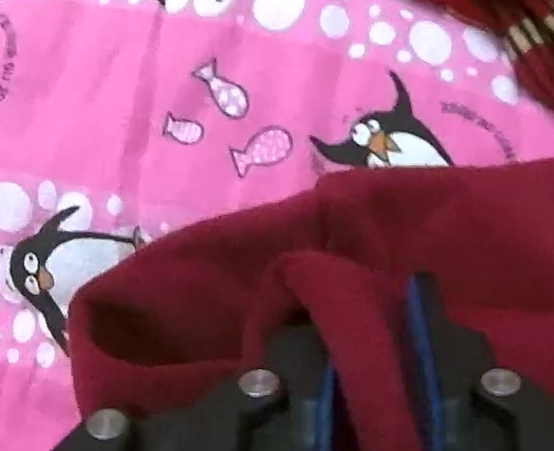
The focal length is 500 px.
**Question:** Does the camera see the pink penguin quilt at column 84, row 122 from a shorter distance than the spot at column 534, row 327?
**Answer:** no

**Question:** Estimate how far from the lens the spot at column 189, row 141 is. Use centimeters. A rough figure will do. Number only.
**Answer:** 16

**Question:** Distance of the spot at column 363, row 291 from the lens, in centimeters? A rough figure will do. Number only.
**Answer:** 10

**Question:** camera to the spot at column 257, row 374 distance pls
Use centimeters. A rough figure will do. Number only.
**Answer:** 9

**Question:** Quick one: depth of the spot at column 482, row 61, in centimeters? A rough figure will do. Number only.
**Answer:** 18

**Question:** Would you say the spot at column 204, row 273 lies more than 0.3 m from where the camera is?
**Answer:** no

